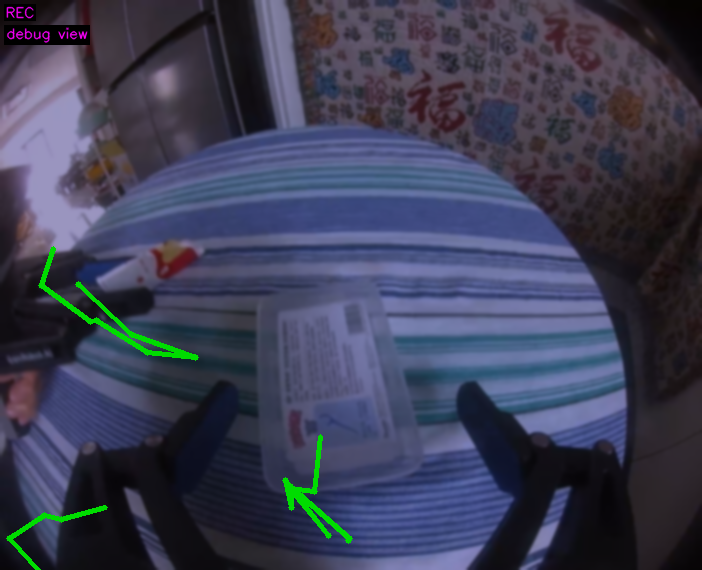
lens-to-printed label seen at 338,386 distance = 12.3 centimetres
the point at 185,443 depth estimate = 6.4 centimetres
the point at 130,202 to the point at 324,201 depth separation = 5.9 centimetres
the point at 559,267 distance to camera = 16.4 centimetres
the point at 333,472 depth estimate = 10.0 centimetres
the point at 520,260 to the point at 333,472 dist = 18.2 centimetres
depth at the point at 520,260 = 16.9 centimetres
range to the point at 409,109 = 43.2 centimetres
